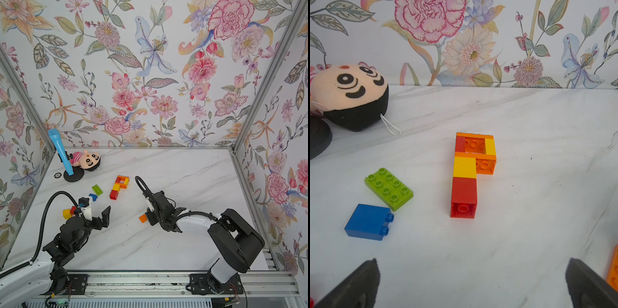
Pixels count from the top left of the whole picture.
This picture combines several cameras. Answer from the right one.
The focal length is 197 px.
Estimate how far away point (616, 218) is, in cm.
28.4
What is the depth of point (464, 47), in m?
0.508
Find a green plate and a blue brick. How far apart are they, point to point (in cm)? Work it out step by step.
Green plate: at (389, 189), depth ≈ 25.8 cm
Blue brick: at (369, 222), depth ≈ 22.0 cm
Gap across the image ≈ 3.0 cm
Depth gap = 25.8 − 22.0 = 3.8 cm
Distance = √(gap across the image² + depth gap²) = √(3.0² + 3.8²) = 4.8 cm
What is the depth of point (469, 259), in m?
0.220
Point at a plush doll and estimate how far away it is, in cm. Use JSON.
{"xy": [342, 93], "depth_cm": 28.8}
